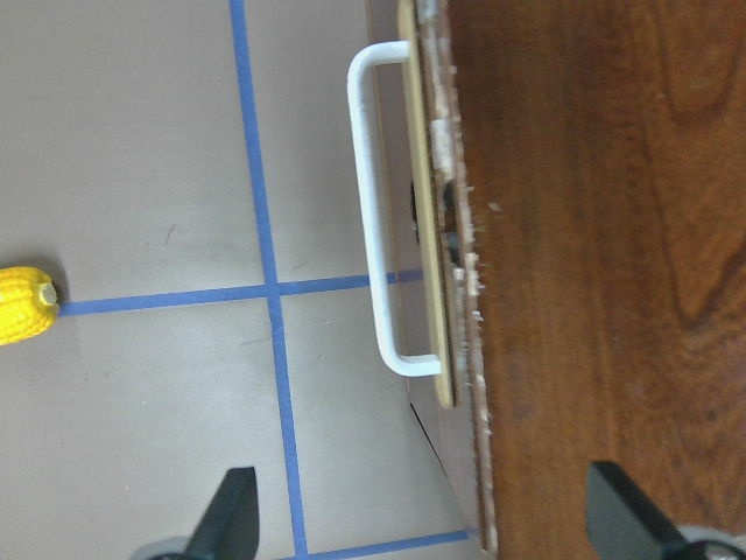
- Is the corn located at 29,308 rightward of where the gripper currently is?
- no
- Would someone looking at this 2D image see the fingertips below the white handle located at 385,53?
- yes
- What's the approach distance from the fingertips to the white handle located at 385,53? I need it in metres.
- about 0.107 m
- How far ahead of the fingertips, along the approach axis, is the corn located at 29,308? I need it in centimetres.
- about 19.8 cm
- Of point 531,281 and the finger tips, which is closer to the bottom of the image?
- the finger tips
